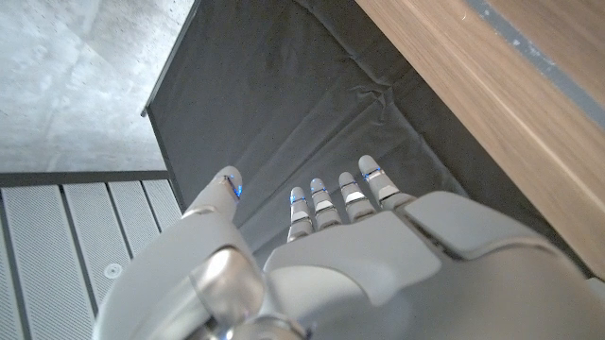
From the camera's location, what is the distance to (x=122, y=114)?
111.0cm

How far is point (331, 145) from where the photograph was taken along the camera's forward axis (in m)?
0.529

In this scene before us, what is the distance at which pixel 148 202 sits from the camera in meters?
1.425

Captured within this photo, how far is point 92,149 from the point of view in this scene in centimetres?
117.8

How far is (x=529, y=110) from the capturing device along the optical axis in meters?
0.235

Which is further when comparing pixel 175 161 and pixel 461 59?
pixel 175 161

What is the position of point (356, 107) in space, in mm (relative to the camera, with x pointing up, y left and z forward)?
(151, -141, 502)

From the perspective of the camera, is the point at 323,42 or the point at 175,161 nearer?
the point at 323,42

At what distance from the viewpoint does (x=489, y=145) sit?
38.2 cm

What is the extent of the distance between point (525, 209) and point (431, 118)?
22.0cm

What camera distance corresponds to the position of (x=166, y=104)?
0.919m

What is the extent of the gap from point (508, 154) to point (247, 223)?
617 mm

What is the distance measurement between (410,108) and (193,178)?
75.0cm

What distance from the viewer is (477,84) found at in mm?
290

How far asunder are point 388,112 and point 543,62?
29.1 centimetres

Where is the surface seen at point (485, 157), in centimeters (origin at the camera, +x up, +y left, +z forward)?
(3.3, -36.0, 40.4)

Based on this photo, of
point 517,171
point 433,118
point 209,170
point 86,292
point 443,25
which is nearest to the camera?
point 443,25

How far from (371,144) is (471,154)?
0.186 m

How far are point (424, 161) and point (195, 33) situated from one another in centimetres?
91.2

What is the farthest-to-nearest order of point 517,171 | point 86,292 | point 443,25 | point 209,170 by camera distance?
point 86,292
point 209,170
point 517,171
point 443,25

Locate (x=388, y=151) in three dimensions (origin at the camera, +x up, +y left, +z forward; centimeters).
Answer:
(5.0, -20.2, 47.2)

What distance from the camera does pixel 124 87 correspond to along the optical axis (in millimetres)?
1008

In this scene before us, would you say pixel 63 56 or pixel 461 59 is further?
pixel 63 56
